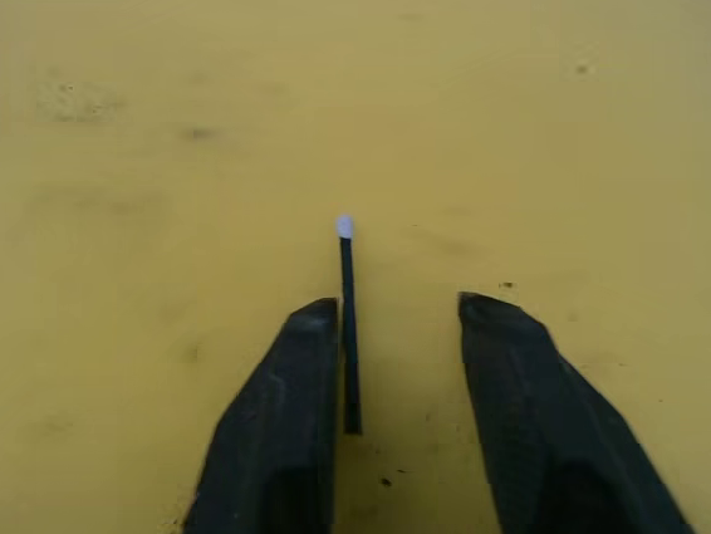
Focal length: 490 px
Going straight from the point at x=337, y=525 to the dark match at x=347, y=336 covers 1.3 inches.
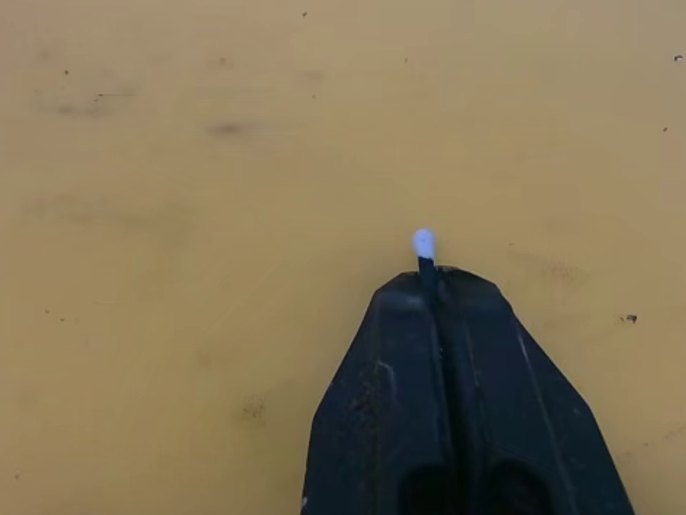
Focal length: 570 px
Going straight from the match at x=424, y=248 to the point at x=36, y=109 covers 3.4 inches.
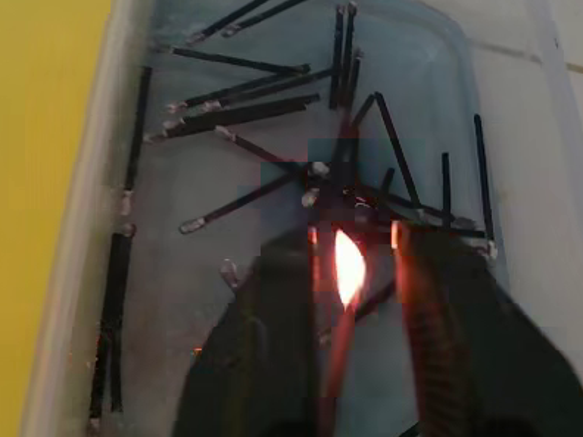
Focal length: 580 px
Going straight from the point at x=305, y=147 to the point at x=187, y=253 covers 2.2 inches.
